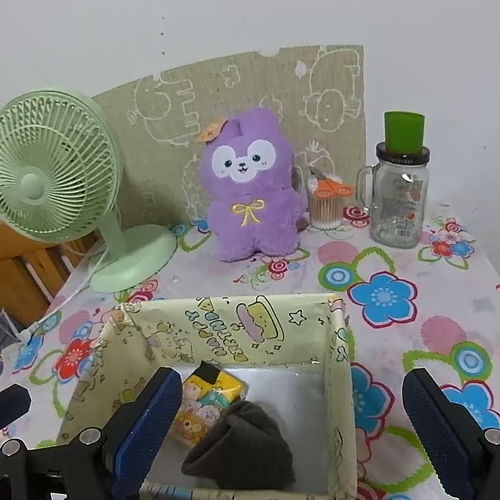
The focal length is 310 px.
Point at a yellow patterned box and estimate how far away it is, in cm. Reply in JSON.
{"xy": [341, 380], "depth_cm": 17.8}
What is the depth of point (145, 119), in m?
0.420
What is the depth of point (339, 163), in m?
0.480
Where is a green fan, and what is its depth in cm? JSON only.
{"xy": [58, 180], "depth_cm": 26.2}
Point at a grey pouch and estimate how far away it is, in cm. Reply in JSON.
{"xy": [243, 439], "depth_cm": 18.4}
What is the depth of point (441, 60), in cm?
34.6
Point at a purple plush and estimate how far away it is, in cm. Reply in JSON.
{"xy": [251, 194], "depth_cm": 39.3}
